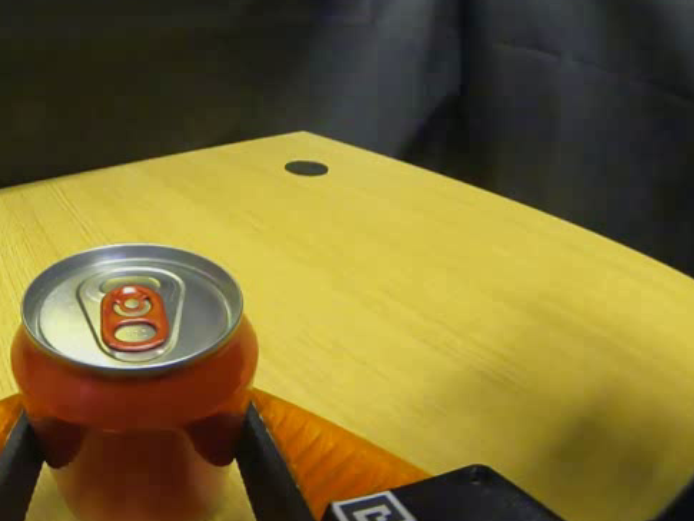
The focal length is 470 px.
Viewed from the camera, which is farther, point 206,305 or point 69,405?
point 206,305

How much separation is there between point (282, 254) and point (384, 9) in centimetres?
54.3

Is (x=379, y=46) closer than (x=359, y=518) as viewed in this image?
No

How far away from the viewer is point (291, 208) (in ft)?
1.38

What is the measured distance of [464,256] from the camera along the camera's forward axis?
1.287 ft

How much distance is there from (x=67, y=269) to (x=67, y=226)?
28.7cm

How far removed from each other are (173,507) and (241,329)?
0.230 ft

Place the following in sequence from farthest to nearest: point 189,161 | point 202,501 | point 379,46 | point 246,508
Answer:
point 379,46, point 189,161, point 246,508, point 202,501

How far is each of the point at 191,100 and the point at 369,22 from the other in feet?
1.15

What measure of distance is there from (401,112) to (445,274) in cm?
51.4

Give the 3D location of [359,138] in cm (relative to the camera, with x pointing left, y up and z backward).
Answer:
(-3.0, 22.0, -73.1)

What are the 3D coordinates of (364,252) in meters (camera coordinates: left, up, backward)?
(-0.014, 0.007, -0.370)

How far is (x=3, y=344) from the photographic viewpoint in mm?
207

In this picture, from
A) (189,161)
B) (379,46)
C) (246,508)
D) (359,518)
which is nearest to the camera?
(359,518)

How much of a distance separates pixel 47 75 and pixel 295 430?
0.41 m

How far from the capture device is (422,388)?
0.828 feet

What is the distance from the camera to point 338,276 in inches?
13.17

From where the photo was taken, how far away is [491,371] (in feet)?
0.90

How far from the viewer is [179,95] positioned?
450 millimetres

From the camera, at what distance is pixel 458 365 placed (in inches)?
10.78

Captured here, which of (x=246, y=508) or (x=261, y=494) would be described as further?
(x=246, y=508)

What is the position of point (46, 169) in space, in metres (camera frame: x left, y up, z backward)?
(0.301, 0.105, -0.382)

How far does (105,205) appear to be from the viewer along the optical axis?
37.1 centimetres
